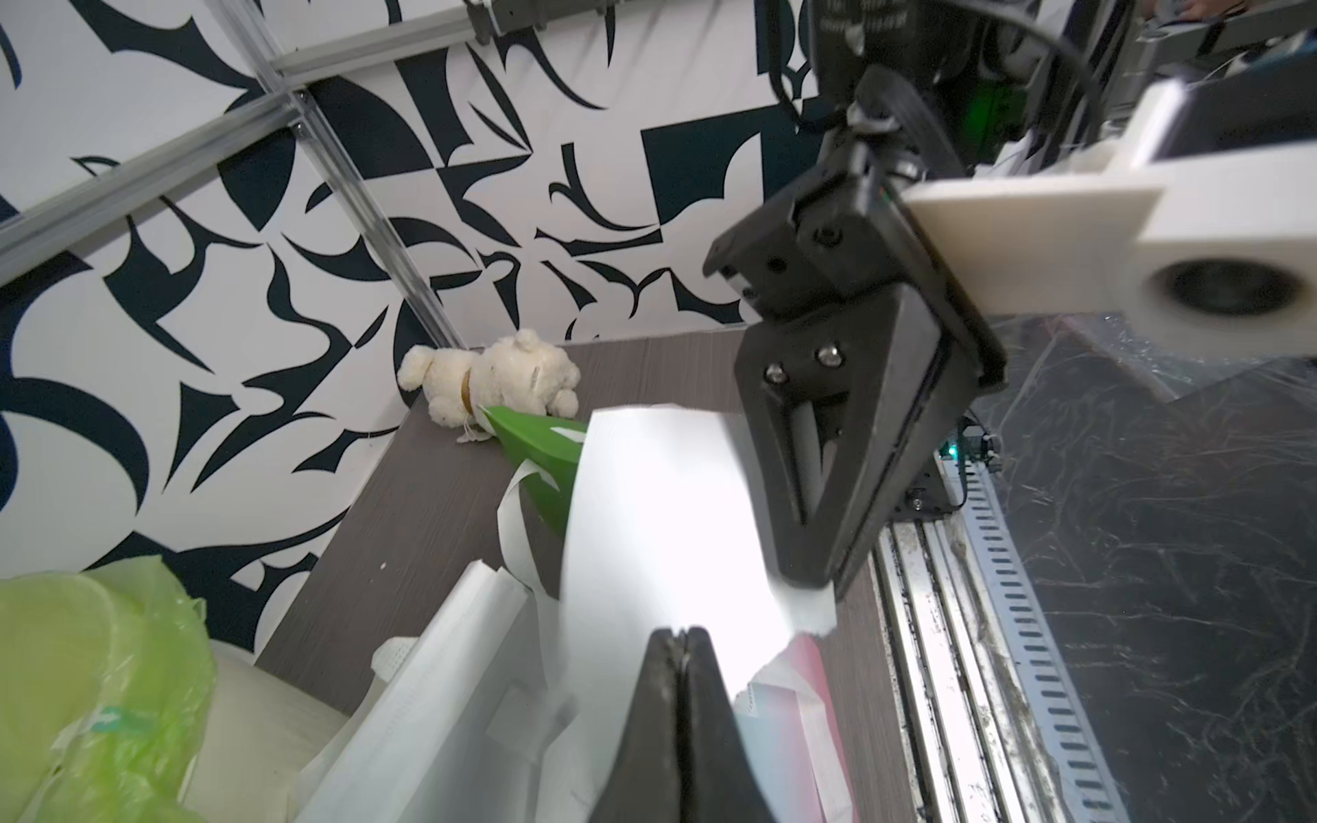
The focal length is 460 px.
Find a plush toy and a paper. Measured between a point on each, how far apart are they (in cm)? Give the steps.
Plush toy: pixel (523, 375), depth ≈ 61.7 cm
Paper: pixel (647, 584), depth ≈ 11.4 cm
Offset across the image ≈ 20.4 cm
Depth offset = 61.7 − 11.4 = 50.3 cm
Straight-line distance = √(offset across the image² + depth offset²) = √(20.4² + 50.3²) = 54.3 cm
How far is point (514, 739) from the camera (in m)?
0.267
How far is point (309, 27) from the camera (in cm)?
60.4
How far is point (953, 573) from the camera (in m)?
0.457
